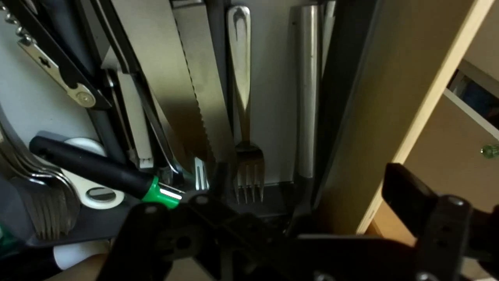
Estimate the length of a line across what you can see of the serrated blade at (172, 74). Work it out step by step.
True size: about 3.5 cm
Edges: (149, 85), (188, 68)
Apparent size = sqrt((188 - 149)^2 + (85 - 68)^2) = 43 px
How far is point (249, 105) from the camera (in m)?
0.277
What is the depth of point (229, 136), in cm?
28.9
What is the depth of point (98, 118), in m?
0.256
